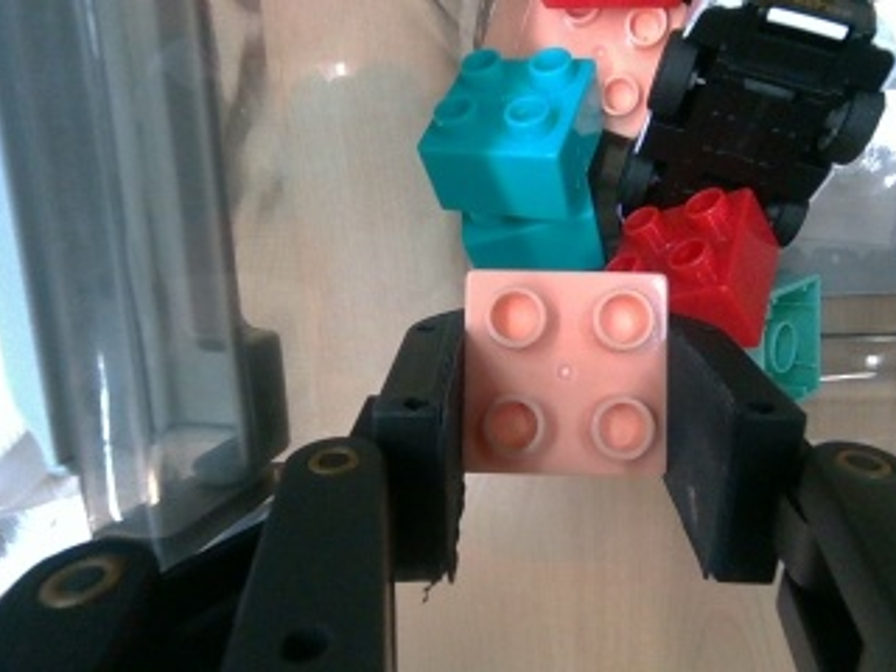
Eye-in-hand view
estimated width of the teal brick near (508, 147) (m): 0.039
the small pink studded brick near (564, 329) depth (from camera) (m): 0.100
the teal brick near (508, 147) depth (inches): 4.8
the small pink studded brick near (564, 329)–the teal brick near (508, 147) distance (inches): 1.7
